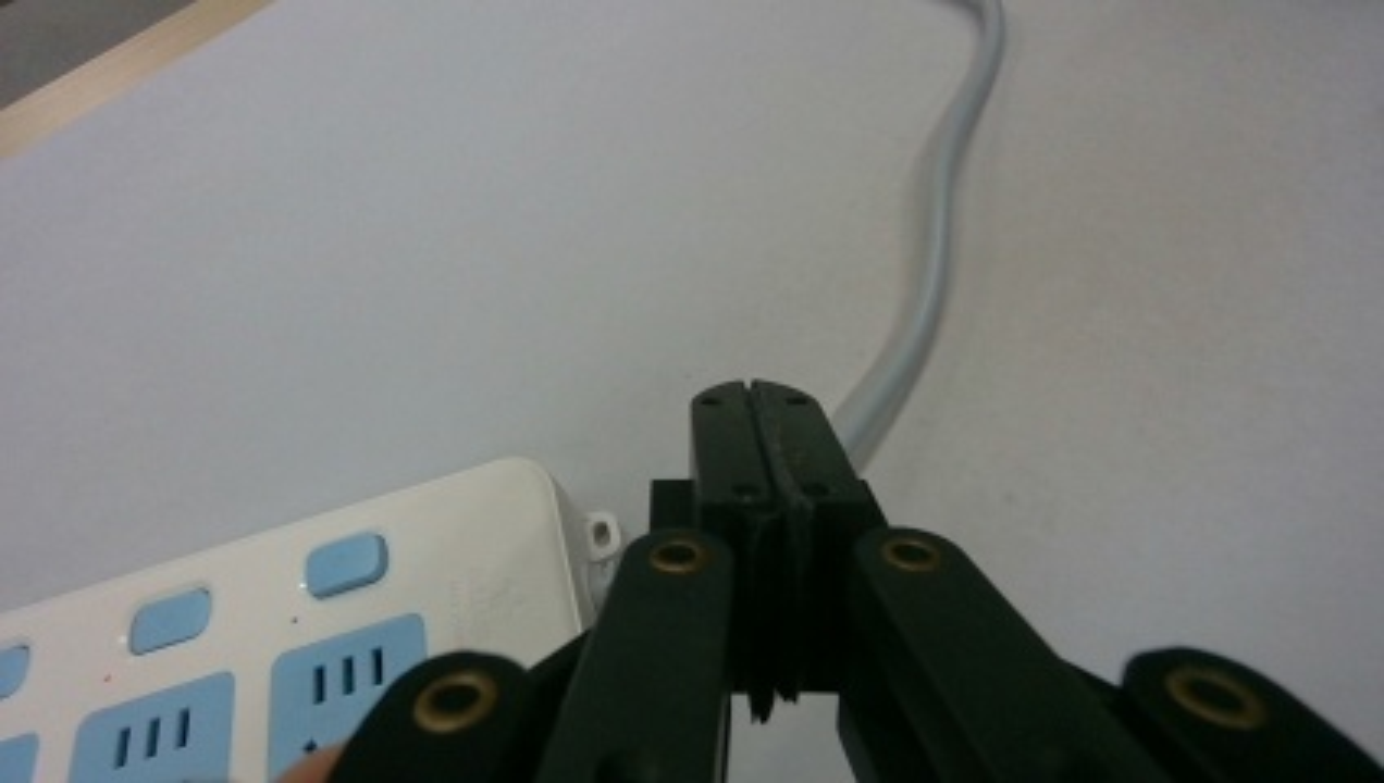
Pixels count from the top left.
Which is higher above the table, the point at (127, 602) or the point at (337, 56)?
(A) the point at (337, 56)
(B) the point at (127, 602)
(B) the point at (127, 602)
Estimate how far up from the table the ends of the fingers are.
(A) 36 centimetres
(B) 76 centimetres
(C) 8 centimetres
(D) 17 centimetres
(C) 8 centimetres
